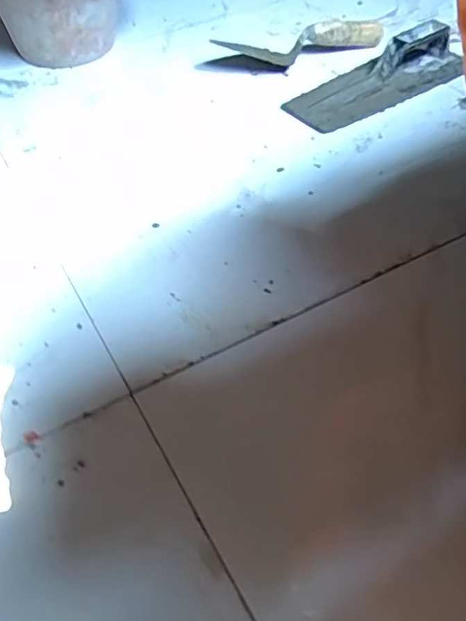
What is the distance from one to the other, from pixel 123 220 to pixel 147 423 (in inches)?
9.77

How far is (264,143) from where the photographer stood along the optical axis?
0.70 m

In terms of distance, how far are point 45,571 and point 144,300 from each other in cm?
25.2

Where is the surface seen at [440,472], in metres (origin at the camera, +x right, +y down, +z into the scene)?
(0.157, 0.123, 0.439)

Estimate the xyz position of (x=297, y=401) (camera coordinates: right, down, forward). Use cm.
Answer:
(5.4, 7.7, 47.7)

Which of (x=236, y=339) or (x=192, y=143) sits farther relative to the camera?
(x=192, y=143)

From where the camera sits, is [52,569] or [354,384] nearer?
[52,569]

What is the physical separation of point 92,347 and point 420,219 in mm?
376

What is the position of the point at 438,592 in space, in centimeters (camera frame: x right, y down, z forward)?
(13.8, 19.0, 39.1)

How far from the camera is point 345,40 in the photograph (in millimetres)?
849

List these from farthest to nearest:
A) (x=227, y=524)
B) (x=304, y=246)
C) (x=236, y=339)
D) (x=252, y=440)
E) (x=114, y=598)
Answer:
(x=304, y=246) → (x=236, y=339) → (x=252, y=440) → (x=227, y=524) → (x=114, y=598)

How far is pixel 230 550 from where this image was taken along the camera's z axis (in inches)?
15.51

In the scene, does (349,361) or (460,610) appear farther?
(349,361)

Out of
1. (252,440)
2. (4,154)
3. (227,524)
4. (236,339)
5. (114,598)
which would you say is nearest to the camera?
(114,598)

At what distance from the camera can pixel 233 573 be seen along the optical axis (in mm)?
384

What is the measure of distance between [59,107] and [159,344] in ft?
1.51

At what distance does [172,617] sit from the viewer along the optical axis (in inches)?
14.28

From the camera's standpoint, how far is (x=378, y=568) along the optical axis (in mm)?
399

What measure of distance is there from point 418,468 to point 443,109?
0.53 meters

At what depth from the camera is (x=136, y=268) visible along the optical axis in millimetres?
562

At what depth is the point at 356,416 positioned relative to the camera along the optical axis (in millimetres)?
469

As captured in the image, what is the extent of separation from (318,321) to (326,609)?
237 millimetres

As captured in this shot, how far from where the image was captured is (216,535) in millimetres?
402
